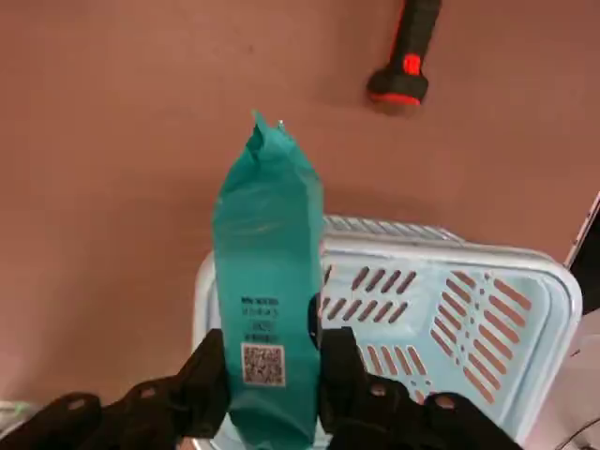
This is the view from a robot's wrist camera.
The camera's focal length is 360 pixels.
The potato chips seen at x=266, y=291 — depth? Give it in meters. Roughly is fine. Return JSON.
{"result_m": 0.10}
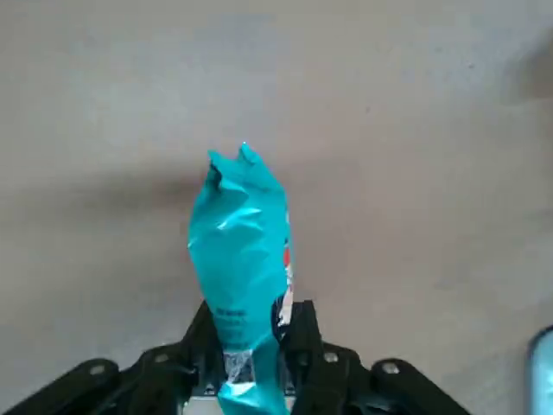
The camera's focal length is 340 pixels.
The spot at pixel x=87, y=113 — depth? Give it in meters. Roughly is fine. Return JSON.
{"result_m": 0.19}
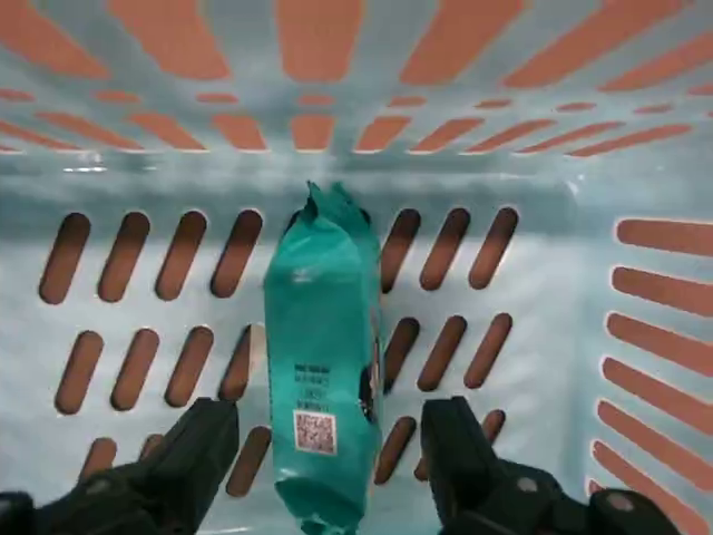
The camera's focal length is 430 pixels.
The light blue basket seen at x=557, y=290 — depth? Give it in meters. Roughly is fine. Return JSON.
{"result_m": 0.19}
